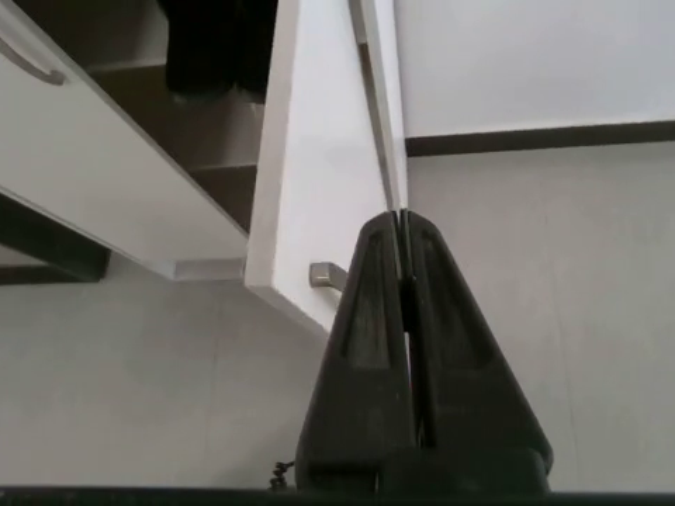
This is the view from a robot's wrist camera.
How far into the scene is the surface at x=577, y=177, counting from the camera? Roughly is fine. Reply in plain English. The distance from the camera to the surface at x=577, y=177 comes out to 98 cm.
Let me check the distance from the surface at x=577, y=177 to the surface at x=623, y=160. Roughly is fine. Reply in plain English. In the real scene, the surface at x=577, y=177 and the surface at x=623, y=160 are separated by 11 cm, point to point.
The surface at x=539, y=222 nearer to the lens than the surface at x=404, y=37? No
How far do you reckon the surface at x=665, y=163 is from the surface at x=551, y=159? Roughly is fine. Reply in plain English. The distance separating the surface at x=665, y=163 and the surface at x=551, y=159 is roughly 23 cm.
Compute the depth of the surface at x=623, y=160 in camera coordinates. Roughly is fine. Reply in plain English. The range from the camera to the surface at x=623, y=160 is 96 cm.
